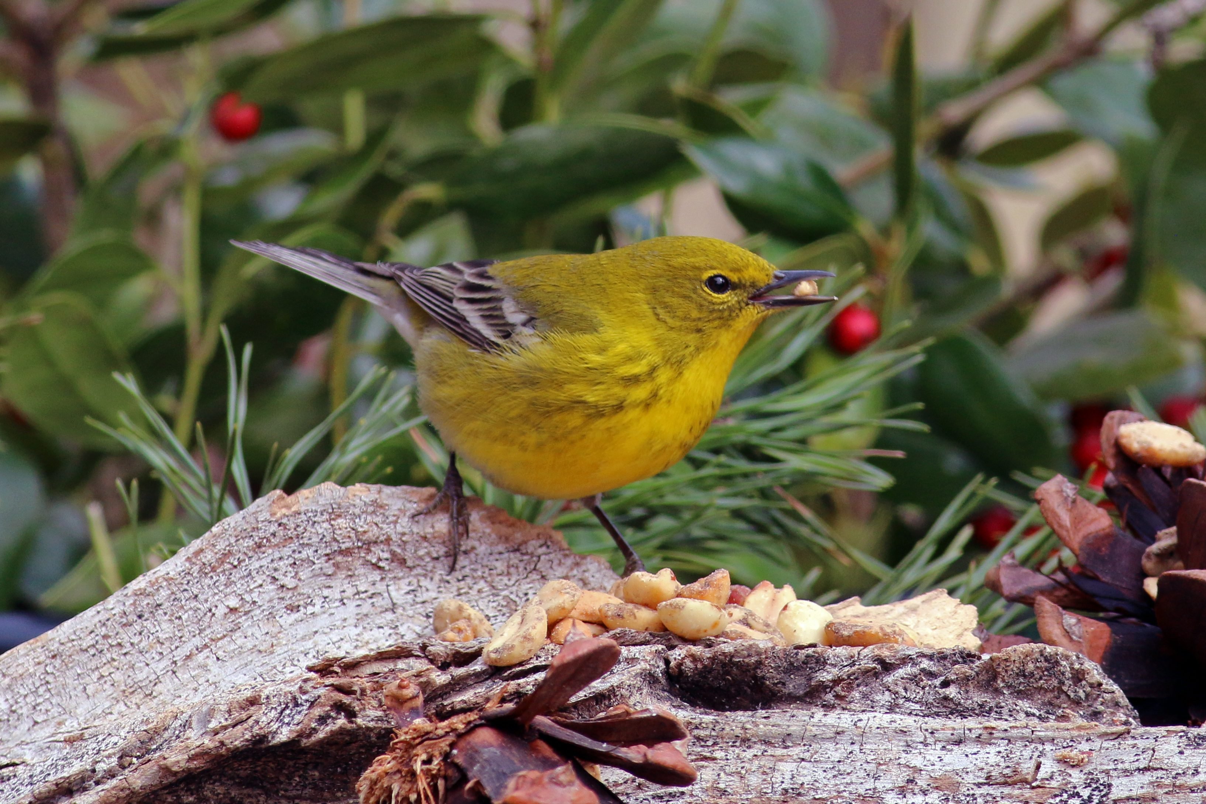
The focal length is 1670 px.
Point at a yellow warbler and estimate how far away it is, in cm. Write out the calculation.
Location: (568, 353)
Edge pixels: (235, 242), (829, 300)
Size in pixels = sqrt((829 - 235)^2 + (300 - 242)^2) = 597 px
Physical size ≈ 13.8 cm
Depth = focal length * physical size / size in pixels = 1670 * 13.8 / 597 = 38.6 cm
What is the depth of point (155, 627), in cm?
29.3
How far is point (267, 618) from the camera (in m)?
0.294
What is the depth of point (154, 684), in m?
0.288
